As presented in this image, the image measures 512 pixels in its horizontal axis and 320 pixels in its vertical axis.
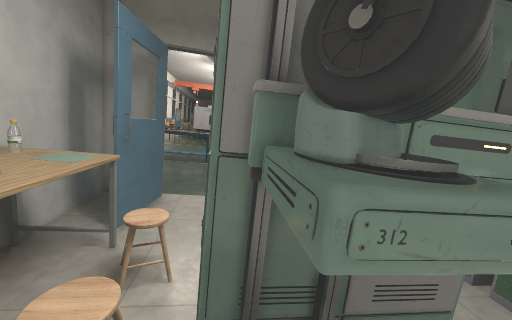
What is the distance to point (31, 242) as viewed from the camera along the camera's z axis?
69.19 inches

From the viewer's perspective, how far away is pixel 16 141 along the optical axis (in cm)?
141.2

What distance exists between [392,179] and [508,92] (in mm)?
408

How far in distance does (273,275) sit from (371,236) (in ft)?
1.057

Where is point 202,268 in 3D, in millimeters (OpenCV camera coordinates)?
(-91, 185, 361)

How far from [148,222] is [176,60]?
19584 mm

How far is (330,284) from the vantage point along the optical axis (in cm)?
36.1

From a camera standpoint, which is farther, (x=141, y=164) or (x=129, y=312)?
(x=141, y=164)

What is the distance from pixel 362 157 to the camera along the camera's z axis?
0.149 m

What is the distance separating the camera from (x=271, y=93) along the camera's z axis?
263 mm

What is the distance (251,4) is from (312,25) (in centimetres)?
17.1

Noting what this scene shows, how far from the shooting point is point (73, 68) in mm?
2244

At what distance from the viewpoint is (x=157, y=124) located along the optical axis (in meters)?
2.716

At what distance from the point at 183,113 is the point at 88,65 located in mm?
32494

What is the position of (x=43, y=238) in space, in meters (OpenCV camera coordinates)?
(-1.835, 0.678, 1.826)

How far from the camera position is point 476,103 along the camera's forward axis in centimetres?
37.8

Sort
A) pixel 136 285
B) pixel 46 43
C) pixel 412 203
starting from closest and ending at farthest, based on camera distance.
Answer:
pixel 412 203, pixel 136 285, pixel 46 43

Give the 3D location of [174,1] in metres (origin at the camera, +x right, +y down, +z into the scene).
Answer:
(-1.058, -2.057, 2.746)

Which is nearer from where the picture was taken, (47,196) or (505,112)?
(505,112)

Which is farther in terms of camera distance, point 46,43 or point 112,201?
point 46,43

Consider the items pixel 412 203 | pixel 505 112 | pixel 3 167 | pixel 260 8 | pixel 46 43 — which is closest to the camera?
pixel 412 203

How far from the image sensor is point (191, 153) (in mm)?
6073

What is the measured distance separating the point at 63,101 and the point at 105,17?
51.67 inches
